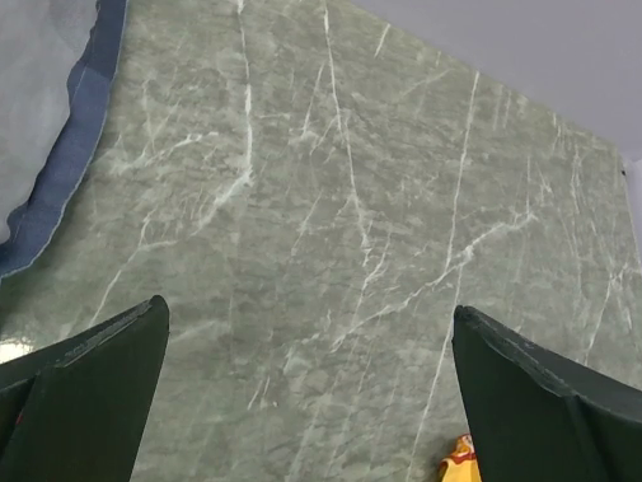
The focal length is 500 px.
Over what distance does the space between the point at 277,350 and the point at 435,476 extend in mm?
187

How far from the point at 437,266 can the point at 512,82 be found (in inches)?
13.23

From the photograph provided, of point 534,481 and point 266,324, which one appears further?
point 266,324

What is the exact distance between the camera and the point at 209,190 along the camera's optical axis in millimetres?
410

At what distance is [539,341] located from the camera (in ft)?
1.850

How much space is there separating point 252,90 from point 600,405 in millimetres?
437

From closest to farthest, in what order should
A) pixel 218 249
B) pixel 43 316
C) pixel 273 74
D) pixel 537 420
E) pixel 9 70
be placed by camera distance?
pixel 537 420, pixel 9 70, pixel 43 316, pixel 218 249, pixel 273 74

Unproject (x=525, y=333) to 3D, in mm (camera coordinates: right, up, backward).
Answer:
(232, -105, -556)

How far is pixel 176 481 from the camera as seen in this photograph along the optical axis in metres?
0.330

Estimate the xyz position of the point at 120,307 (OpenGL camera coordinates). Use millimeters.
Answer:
(-140, -46, -348)

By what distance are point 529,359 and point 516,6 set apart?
0.588 meters

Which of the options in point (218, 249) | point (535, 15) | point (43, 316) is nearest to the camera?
point (43, 316)

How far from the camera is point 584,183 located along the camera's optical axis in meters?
0.724

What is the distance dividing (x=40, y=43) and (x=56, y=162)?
6.9 centimetres

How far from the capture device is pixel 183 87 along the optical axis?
0.429m

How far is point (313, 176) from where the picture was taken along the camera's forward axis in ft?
1.543

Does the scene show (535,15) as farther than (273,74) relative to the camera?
Yes

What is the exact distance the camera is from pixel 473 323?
13.0 centimetres

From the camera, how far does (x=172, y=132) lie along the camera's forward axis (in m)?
0.410

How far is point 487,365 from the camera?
0.382 ft

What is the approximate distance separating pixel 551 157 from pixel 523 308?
25.4 cm

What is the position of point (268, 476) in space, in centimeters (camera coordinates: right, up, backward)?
(-3.8, -17.4, -36.2)

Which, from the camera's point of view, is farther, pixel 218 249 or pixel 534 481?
pixel 218 249
